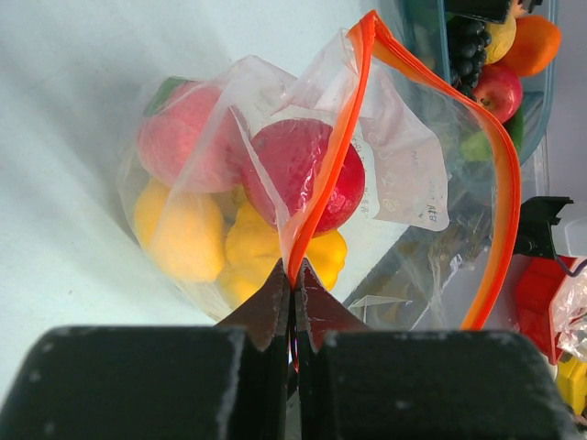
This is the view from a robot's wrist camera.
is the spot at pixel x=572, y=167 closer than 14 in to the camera No.
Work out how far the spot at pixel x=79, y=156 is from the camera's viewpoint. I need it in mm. 255 mm, roughly.
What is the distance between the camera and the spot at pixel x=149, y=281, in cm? 30.8 cm, roughly.
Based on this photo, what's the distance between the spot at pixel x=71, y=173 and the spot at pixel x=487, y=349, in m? 0.289 m or so.
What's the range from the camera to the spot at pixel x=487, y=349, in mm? It's about 33 mm away.
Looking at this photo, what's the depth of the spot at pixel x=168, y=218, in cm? About 24.5 cm from the camera.
